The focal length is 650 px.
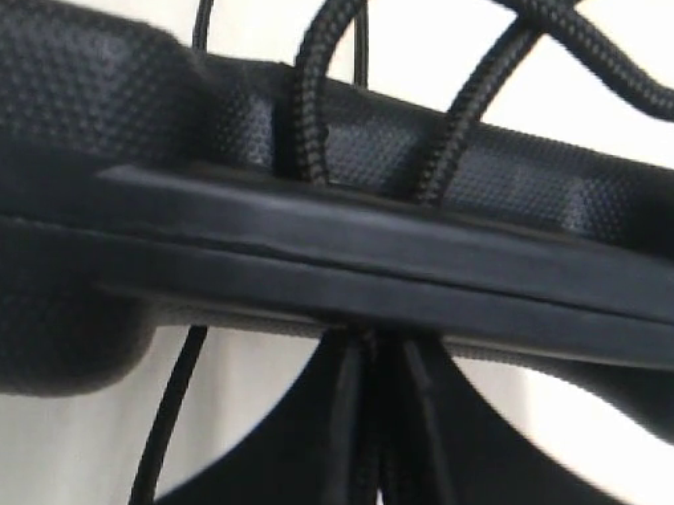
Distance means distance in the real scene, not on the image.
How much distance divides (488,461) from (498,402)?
0.264 metres

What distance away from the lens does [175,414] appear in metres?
0.274

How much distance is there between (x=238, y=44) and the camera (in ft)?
1.132

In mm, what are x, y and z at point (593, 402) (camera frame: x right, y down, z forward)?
(135, 78, 345)

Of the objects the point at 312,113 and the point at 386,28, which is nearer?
the point at 312,113

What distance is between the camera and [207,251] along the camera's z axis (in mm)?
86

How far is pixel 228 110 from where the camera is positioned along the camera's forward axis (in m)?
0.104

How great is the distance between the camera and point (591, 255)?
103 mm

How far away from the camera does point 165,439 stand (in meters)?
0.270

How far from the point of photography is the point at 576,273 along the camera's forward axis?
0.334ft

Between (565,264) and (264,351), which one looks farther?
(264,351)

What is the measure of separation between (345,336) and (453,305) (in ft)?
0.074

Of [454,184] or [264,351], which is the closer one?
[454,184]

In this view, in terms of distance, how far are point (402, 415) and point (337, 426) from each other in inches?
0.82

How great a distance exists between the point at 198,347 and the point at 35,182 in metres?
0.213

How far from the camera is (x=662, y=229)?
0.117 m

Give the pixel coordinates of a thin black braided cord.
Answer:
[557,19]

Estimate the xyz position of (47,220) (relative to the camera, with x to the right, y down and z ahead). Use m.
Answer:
(-0.035, -0.004, 0.081)
